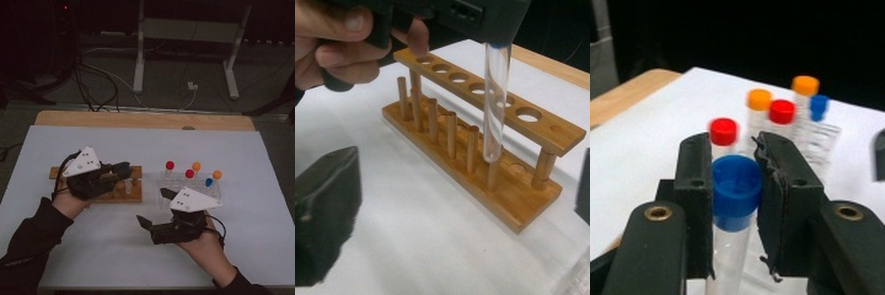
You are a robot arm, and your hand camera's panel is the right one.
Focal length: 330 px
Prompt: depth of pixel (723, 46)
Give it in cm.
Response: 112.0 cm

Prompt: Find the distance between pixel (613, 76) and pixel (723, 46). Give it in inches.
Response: 47.6 in

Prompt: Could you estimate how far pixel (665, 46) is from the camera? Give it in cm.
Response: 129.5 cm

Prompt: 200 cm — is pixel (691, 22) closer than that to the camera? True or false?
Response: True

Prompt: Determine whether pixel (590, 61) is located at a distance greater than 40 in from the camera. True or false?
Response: True

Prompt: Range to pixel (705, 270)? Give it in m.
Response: 0.076 m

